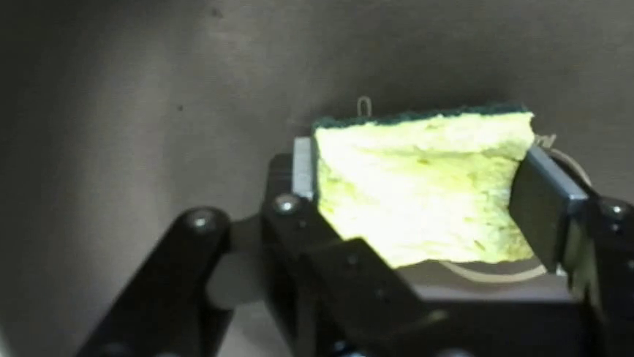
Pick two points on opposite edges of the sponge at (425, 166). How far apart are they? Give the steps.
Physical size ≈ 4.5 cm
Endpoints: (423, 115), (431, 260)
Size in the image = √((431 − 423)² + (260 − 115)²) = 145 px
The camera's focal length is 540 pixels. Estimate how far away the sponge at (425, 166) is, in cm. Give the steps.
Depth = focal length × physical size ÷ size in the image = 540 × 4.5 ÷ 145 = 16.8 cm
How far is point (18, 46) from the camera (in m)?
0.13
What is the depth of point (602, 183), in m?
0.18
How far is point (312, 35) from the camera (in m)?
0.16
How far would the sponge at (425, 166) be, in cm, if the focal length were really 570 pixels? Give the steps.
Depth = focal length × physical size ÷ size in the image = 570 × 4.5 ÷ 145 = 17.7 cm
